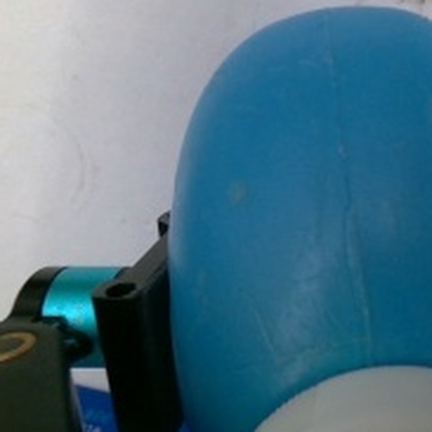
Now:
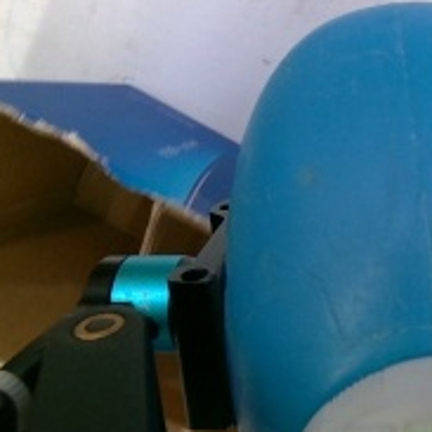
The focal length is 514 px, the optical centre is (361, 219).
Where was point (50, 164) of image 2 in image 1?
out of view
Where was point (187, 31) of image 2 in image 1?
hidden
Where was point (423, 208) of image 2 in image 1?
moved
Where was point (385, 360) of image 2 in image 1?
moved
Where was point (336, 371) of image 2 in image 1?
moved
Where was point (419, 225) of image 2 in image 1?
moved
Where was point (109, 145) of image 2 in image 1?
out of view
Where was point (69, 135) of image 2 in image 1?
out of view
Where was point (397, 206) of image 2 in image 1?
moved
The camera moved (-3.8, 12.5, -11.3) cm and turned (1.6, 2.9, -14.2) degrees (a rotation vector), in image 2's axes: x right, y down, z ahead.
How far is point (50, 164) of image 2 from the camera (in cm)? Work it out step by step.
Match in image 1: out of view, so can't triangulate
Depth ≈ 31.4 cm
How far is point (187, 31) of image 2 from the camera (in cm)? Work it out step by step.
Match in image 1: hidden, so can't triangulate
Depth ≈ 33.6 cm
